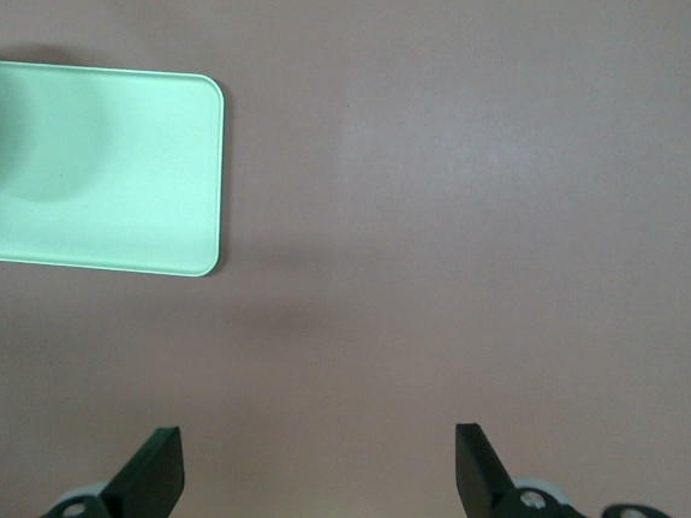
Less than 200 centimeters between the lens and pixel [421, 362]? (Y/N)
Answer: Y
Distance to pixel [248, 316] exceeds distance to pixel [133, 463] by how much in centimeters?
Answer: 53.3 centimeters
Give the depth of pixel [519, 386] relative to the camera. Report lengths in centimeters.
Answer: 64.7 centimeters
Pixel [264, 146] — depth in centimeters?
Answer: 61.8 centimeters
